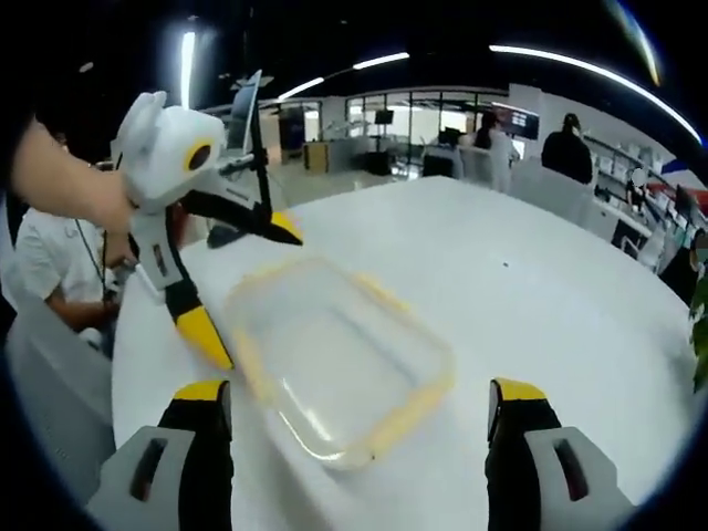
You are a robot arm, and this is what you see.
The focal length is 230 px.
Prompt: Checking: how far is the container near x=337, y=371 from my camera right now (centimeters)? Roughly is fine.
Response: I'd estimate 20cm.

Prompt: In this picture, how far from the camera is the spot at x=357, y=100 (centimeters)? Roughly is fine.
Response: Close to 440cm.

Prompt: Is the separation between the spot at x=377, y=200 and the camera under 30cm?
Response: no

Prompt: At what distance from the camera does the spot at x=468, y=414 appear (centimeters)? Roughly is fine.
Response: About 15cm.

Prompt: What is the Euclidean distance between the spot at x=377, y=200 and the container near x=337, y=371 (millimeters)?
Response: Somewhere around 514mm.

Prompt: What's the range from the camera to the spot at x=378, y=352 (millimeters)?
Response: It's about 218mm away.

